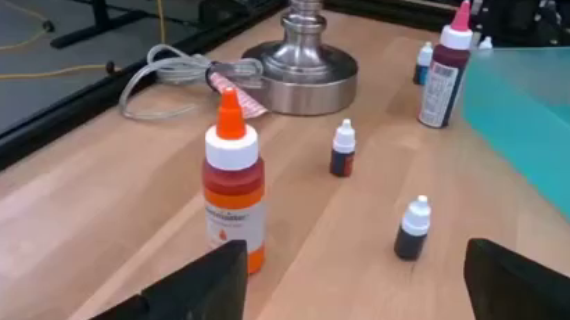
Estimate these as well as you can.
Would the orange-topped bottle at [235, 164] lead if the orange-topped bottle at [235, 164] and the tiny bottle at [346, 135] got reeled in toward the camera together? yes
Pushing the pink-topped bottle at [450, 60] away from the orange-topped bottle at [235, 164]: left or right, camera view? right
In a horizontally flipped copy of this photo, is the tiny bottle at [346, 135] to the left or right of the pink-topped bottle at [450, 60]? right
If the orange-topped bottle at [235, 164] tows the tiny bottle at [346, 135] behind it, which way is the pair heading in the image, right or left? left
